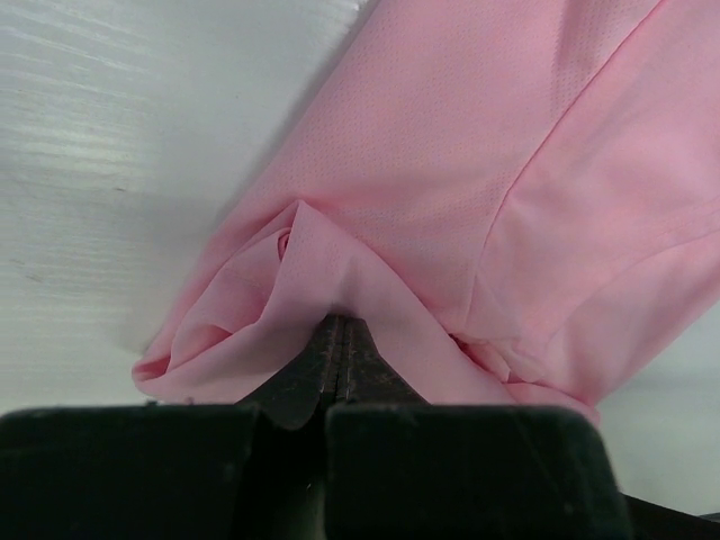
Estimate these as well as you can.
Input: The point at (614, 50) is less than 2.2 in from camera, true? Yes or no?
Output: No.
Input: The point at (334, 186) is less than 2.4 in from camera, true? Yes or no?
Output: No.
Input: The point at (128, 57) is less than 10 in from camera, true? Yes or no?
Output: Yes.
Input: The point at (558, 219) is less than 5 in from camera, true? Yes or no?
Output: No.
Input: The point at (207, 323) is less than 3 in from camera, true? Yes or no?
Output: No.
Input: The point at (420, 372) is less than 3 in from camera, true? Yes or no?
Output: No.
